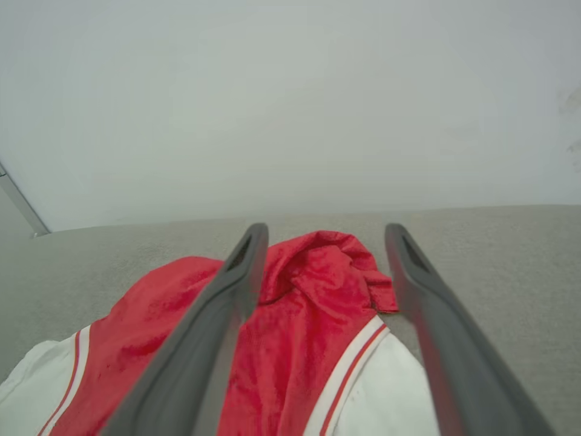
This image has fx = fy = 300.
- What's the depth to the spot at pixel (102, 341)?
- Roughly 0.305m from the viewpoint.
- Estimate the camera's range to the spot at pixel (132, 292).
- I'd say 0.346m.
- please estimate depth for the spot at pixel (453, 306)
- 0.069m or so.
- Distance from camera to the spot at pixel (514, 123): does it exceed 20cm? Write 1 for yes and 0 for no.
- 1
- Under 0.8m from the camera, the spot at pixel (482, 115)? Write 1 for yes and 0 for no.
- 1
